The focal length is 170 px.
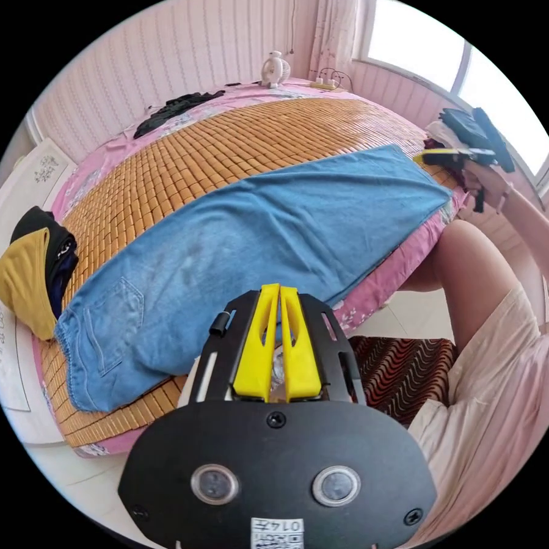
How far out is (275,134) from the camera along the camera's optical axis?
471mm

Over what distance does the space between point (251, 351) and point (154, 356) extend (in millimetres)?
226

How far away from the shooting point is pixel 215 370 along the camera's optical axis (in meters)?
0.064

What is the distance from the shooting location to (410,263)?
30.7cm

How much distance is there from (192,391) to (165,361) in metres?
0.201

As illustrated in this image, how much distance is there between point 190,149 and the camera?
1.495 ft

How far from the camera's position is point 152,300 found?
0.795 feet

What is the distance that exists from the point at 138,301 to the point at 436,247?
0.701m

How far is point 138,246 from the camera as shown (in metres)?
0.284

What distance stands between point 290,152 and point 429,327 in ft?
4.192

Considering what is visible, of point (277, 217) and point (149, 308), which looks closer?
point (149, 308)

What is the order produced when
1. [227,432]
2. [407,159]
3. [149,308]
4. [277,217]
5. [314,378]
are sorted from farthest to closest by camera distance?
[407,159] > [277,217] > [149,308] > [314,378] > [227,432]

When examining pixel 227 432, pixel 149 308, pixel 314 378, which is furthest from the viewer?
pixel 149 308

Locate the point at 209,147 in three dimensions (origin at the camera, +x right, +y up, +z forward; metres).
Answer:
(-0.210, 0.406, 0.448)

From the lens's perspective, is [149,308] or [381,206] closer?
[149,308]

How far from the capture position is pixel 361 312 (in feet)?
0.890

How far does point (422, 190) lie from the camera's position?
0.360 meters

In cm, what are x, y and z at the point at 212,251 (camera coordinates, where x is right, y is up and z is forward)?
(-10.0, 3.7, 26.9)

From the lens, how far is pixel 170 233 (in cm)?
29.8

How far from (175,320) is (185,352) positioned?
0.049 m

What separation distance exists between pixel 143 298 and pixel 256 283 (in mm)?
199

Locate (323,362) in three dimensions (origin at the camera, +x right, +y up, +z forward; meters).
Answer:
(0.021, -0.038, 0.067)

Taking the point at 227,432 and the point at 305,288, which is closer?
the point at 227,432
